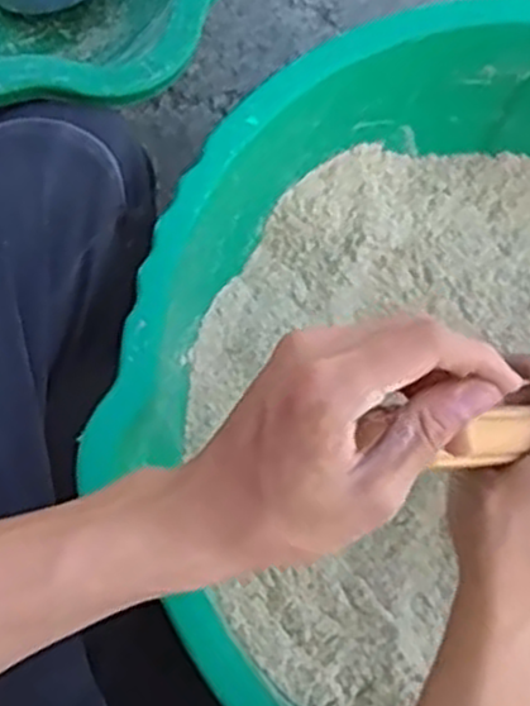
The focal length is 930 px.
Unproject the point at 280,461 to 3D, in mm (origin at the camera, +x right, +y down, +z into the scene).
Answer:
(4, 39, 349)

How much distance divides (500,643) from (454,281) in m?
0.266

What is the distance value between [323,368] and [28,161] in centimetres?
21.0

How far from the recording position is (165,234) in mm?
474

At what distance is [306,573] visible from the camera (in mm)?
524

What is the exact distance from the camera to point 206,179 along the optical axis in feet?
1.594

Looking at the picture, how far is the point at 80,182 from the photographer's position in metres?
0.469

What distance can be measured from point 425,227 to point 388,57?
13.5 cm

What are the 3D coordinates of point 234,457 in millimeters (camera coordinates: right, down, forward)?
(-13, 39, 360)

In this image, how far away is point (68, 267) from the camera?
464 mm

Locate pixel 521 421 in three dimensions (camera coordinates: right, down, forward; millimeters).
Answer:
(123, 32, 488)

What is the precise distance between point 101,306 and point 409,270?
0.767 feet

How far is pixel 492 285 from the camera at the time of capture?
62.4 cm

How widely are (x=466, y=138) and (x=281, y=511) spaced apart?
37.3cm

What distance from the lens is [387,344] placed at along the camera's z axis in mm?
349

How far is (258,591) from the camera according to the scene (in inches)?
20.14

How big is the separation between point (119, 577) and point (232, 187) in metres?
0.244

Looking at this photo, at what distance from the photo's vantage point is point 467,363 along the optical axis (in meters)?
0.361
